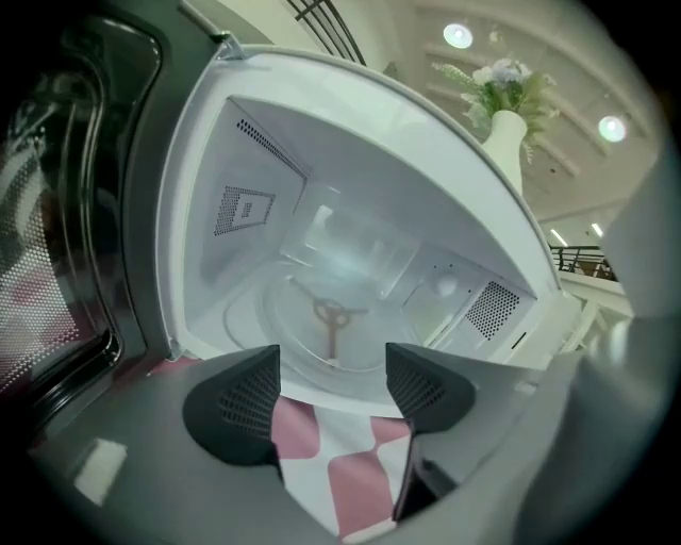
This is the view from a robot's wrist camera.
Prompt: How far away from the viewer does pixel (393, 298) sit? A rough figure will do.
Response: Around 13 inches.

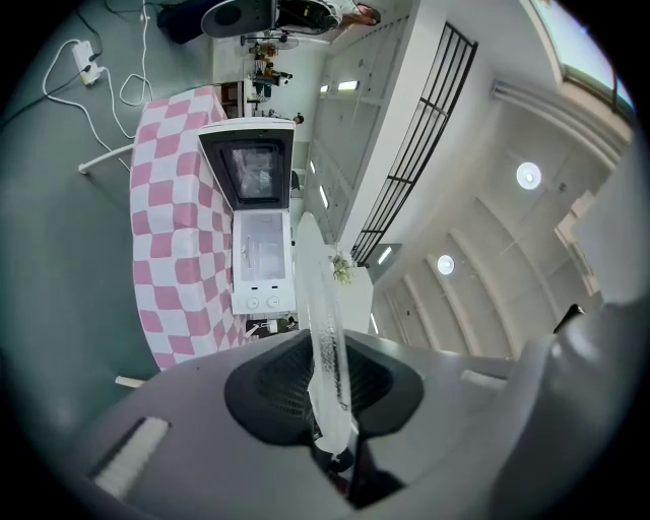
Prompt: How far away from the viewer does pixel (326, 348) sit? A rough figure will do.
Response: Around 4 inches.

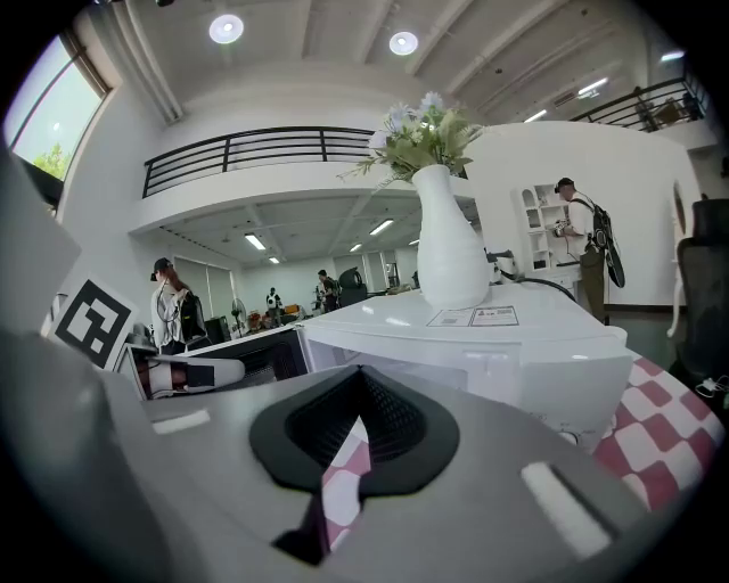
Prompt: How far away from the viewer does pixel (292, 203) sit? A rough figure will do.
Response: Around 88 inches.

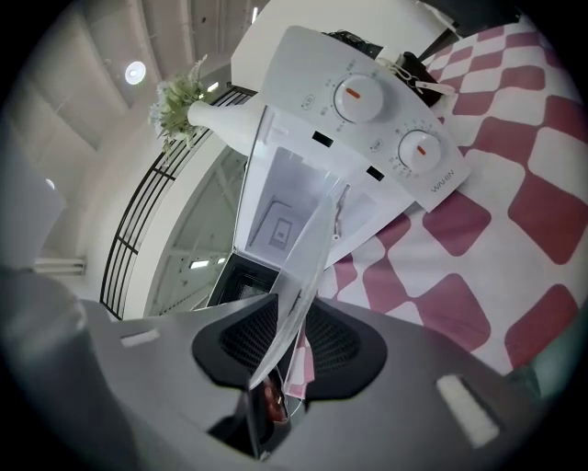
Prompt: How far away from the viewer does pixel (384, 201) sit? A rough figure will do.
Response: Around 7 inches.

